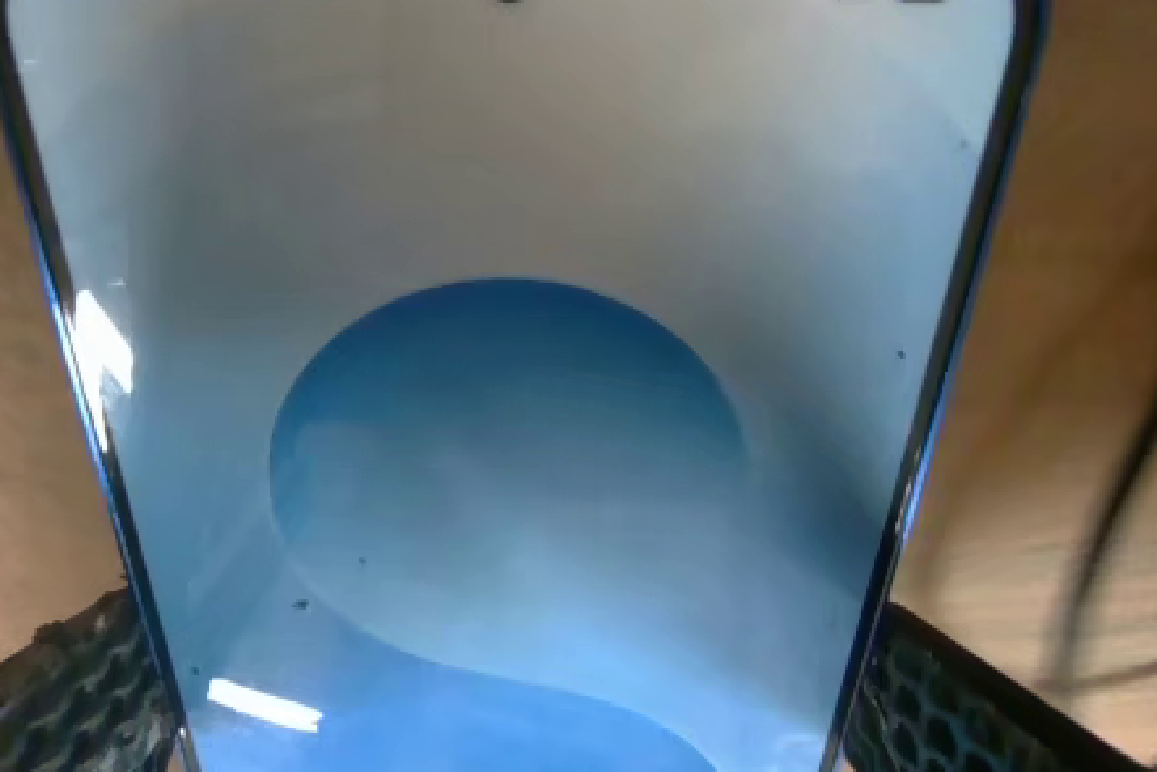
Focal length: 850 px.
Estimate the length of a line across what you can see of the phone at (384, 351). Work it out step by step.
Actual span ≈ 7.4 cm
Opposite edges: (66, 351), (954, 351)
Apparent span = 954 - 66 = 888 px
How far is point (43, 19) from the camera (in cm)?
5.9
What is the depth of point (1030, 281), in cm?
15.0
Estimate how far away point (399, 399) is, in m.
0.072
